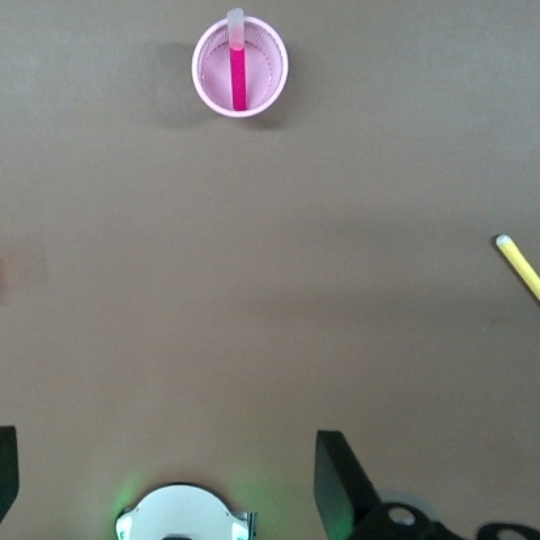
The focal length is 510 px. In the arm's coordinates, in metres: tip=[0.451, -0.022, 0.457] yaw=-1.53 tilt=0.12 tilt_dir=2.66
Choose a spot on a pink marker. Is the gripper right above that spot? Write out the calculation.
Pink marker: pixel (237, 15)
Going straight down, the gripper lands at: (212, 246)
Gap right in the image ≈ 0.030 m
Gap up in the image ≈ 0.227 m
Image right, in the arm's axes = (cos(yaw), sin(yaw)) = (cos(-1.53), sin(-1.53)) = (0.041, -0.999)
Image up, in the arm's axes = (-sin(yaw), cos(yaw)) = (0.999, 0.041)
Move = gap right × image right + gap up × image up = 0.030 × (0.041, -0.999) + 0.227 × (0.999, 0.041) = (0.228, -0.021) m
Target = tip + move = (0.451, -0.022) + (0.228, -0.021) = (0.679, -0.043) m
Distance to move = √(0.228² + (-0.021)²) = 0.229 m
Lined up (within 0.02 m)? 0.229 ≥ 0.02, so no
